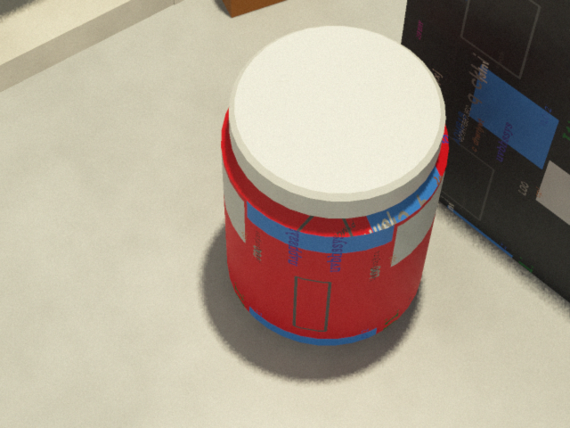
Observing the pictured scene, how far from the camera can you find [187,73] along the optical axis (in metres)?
0.586

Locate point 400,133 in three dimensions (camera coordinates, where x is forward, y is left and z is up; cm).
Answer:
(43.2, -4.0, 2.8)

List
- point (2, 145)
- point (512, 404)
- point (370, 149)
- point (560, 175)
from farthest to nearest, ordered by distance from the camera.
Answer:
point (2, 145) > point (512, 404) > point (560, 175) > point (370, 149)

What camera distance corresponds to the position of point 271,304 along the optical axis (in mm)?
491

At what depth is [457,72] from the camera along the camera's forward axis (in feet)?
1.565

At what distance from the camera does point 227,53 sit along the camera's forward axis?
593mm

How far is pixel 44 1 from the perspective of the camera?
585mm

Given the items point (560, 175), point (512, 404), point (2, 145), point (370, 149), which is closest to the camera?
point (370, 149)

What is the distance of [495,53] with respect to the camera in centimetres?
45.2

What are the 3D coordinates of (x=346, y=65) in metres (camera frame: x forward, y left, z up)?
(0.447, -0.022, 0.053)

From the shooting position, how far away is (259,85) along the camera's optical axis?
44.2cm

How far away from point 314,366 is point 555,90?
15.1 centimetres

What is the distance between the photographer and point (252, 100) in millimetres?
438

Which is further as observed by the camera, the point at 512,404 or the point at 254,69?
the point at 512,404

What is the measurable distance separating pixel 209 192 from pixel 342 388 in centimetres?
10.9

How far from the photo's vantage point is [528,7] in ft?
1.384

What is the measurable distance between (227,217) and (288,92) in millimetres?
63

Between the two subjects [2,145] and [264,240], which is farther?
[2,145]

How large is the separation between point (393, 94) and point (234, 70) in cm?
16.2

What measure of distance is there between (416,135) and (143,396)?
0.159 meters

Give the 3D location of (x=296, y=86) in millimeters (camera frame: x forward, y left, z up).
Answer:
(442, -4, 45)

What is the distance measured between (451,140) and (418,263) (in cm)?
5.8

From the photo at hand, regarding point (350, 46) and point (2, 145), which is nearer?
point (350, 46)
